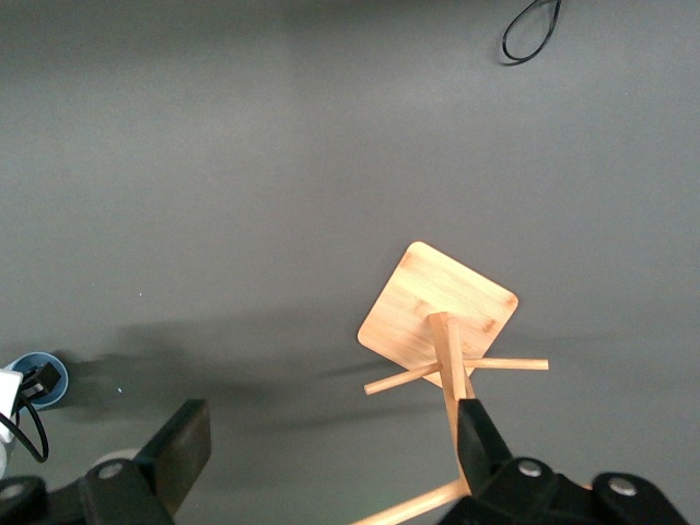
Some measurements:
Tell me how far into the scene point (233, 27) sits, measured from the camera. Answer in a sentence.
That's 516 mm.

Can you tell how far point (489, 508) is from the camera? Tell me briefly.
About 85 mm.

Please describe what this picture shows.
The picture shows a light wooden stand with a square base and several pegs against a plain grey surface, with black gripper fingers at the bottom, a round blue-rimmed object with black and white parts at the left, and a black cable loop at the top.

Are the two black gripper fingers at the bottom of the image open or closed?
The gripper fingers are open, with a gap between them.

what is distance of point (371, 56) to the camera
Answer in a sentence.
The depth is 510 mm.

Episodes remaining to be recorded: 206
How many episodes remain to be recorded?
206 episodes

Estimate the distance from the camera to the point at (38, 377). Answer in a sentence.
Its depth is about 585 mm.

